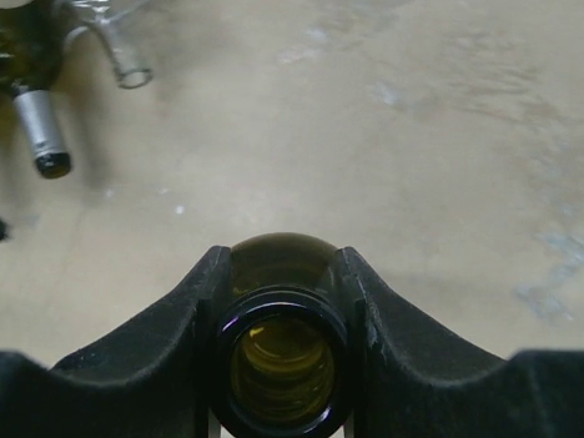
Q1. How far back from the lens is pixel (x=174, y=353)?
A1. That's 8 centimeters.

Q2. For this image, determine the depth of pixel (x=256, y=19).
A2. 43 centimeters.

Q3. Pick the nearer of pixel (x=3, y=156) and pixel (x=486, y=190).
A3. That's pixel (x=486, y=190).

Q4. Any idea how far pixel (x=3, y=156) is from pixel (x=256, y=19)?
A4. 27 centimeters or so.

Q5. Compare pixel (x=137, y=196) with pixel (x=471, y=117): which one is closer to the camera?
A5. Pixel (x=471, y=117).

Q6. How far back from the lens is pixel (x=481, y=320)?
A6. I'd estimate 36 centimeters.

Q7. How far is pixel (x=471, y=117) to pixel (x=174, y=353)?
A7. Around 33 centimeters.

